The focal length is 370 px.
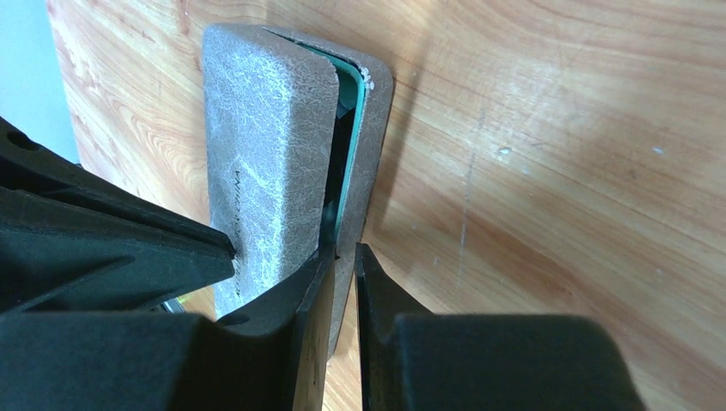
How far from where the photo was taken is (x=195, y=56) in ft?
0.701

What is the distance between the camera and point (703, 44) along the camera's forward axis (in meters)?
0.074

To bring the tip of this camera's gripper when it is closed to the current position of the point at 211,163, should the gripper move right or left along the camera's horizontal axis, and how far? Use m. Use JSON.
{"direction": "left", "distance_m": 0.056}

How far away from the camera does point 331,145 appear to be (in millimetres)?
118

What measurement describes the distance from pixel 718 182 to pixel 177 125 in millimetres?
276

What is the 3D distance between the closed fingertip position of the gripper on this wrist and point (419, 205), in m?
0.037

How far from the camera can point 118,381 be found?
0.030 meters

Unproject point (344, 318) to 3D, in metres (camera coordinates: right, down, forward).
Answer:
(-0.008, 0.058, 0.185)

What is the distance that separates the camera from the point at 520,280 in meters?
0.115

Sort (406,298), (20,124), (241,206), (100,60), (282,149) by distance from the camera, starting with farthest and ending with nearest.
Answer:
(20,124) > (100,60) > (241,206) > (282,149) > (406,298)

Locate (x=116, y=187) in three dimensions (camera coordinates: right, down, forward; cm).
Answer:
(-9.1, -0.6, 13.6)

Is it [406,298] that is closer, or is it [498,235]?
[406,298]

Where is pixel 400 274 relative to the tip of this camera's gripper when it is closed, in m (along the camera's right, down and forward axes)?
(0.023, 0.010, 0.006)

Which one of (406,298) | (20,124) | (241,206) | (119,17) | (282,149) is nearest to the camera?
(406,298)

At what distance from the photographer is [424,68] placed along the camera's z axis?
0.117m

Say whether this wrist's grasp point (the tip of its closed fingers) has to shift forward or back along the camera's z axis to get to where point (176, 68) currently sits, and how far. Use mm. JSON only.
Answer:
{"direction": "forward", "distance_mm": 84}

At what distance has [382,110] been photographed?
123 millimetres

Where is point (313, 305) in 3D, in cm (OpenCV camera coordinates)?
(-1.1, 2.4, 8.6)

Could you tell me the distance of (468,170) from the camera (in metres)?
0.117

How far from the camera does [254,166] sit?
4.88 inches

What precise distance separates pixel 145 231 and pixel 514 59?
132 mm

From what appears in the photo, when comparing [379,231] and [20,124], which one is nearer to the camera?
[379,231]

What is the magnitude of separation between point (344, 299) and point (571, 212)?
0.352 feet

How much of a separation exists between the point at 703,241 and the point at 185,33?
24.8cm

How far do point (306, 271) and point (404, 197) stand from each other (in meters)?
0.049

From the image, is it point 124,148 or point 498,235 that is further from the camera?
point 124,148

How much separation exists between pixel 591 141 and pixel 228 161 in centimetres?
11.9
